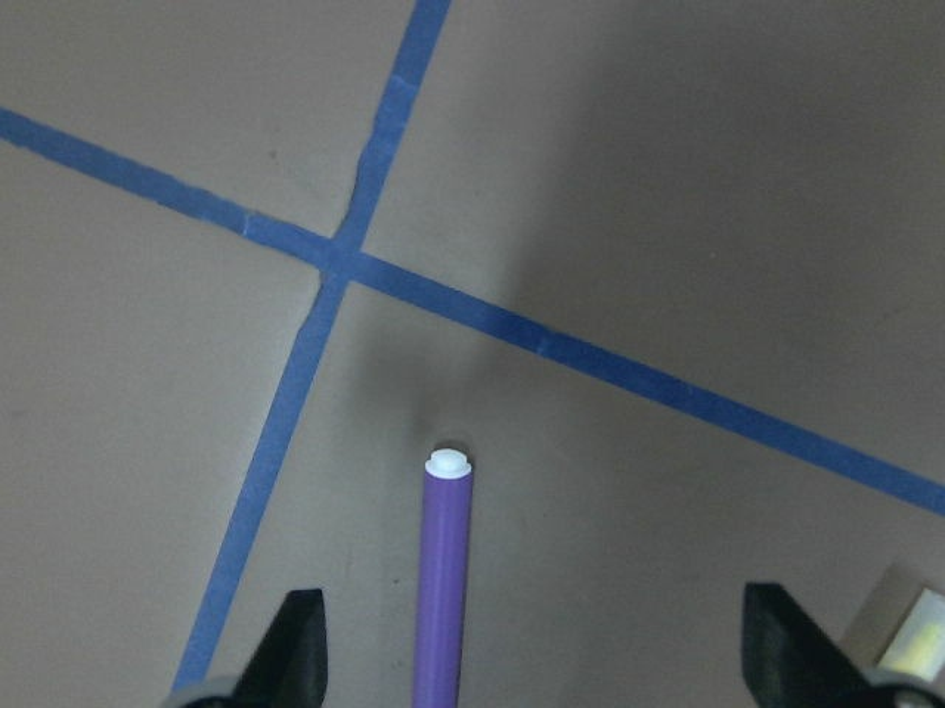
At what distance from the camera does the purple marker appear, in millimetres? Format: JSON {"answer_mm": 219}
